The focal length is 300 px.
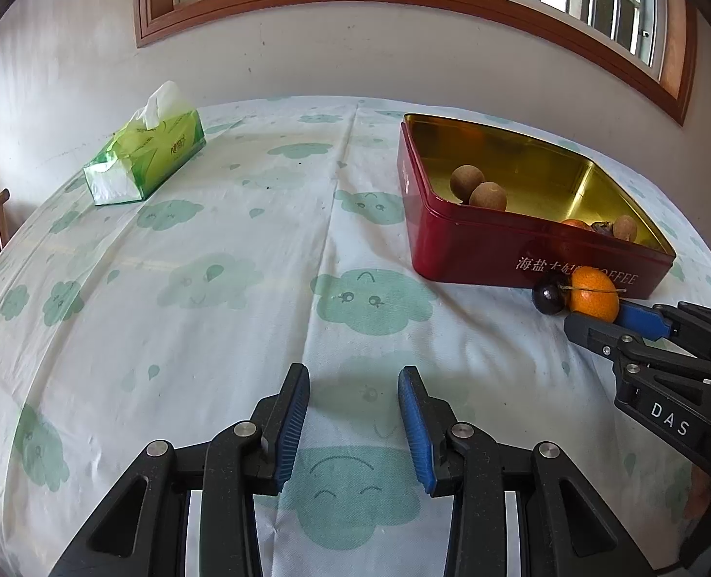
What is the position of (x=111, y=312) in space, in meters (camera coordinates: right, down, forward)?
(-0.157, 0.014, 0.144)

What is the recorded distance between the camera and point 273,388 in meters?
0.123

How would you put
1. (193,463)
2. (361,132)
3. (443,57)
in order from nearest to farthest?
(193,463) → (361,132) → (443,57)

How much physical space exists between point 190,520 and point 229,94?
785mm

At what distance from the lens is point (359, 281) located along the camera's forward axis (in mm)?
168

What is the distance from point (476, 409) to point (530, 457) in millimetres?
55

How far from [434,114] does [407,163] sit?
1.015ft

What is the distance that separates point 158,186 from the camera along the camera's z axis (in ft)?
0.819

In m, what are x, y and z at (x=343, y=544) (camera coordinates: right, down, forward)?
(-0.004, 0.095, 0.080)

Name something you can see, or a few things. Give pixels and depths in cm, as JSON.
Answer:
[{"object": "red tin", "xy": [520, 243], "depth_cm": 14.5}]

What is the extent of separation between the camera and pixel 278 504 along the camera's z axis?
0.294 ft

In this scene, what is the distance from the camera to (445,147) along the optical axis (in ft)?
0.892

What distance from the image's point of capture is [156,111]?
0.222 metres

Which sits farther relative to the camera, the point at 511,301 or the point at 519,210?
the point at 519,210

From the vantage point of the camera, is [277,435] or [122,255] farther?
[122,255]

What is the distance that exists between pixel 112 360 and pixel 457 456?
17.4 centimetres

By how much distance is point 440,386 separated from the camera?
0.126 metres

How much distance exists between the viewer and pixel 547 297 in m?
0.145
